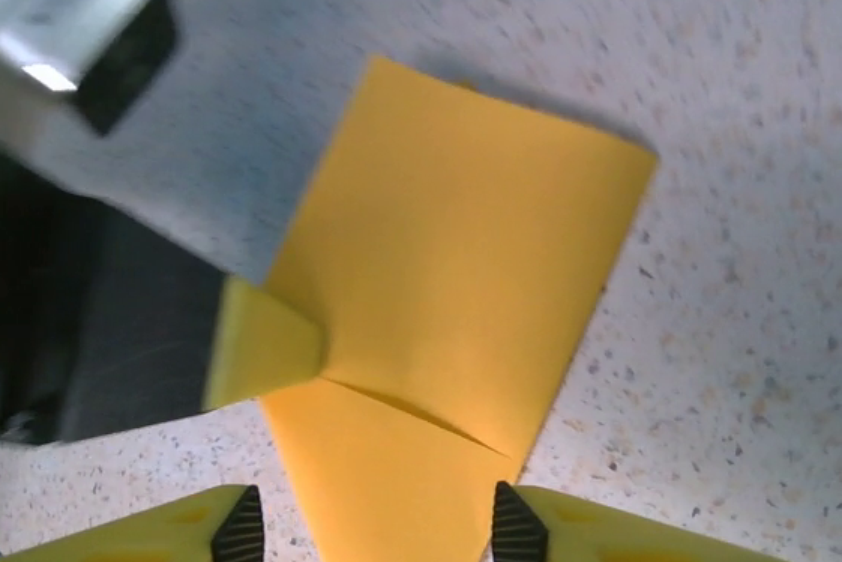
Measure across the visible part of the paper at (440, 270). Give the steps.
Real span ≈ 14.7 cm
Edge pixels: (319, 547), (513, 105)
Apparent span = sqrt((513 - 319)^2 + (547 - 105)^2) = 483 px
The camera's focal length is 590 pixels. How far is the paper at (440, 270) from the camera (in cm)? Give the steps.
Distance from the camera = focal length * real span / apparent span = 590 * 14.7 / 483 = 18.0 cm
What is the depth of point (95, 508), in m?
0.295
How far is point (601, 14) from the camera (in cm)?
18.4
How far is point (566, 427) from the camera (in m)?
0.171
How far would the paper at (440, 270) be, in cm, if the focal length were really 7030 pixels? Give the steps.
Distance from the camera = focal length * real span / apparent span = 7030 * 14.7 / 483 = 214.0 cm
